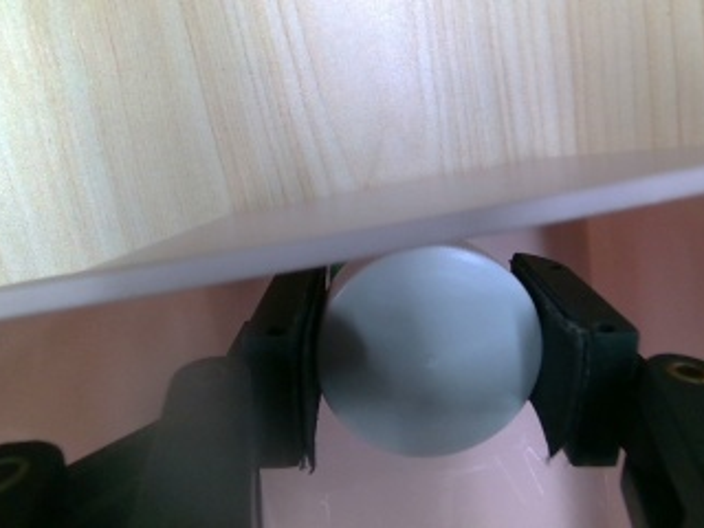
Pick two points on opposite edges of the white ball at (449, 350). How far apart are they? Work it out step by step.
Real size ≈ 3.8 cm
Endpoints: (317, 350), (540, 350)
Size in the image = 540 − 317 = 223 px
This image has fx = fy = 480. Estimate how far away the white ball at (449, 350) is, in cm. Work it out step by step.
Distance from the camera = focal length × real size / size in the image = 480 × 3.8 / 223 = 8.2 cm
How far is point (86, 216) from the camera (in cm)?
16.7
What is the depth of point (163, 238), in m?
0.171
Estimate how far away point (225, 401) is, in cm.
6.3
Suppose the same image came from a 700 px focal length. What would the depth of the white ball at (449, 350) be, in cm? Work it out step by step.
Distance from the camera = focal length × real size / size in the image = 700 × 3.8 / 223 = 11.9 cm
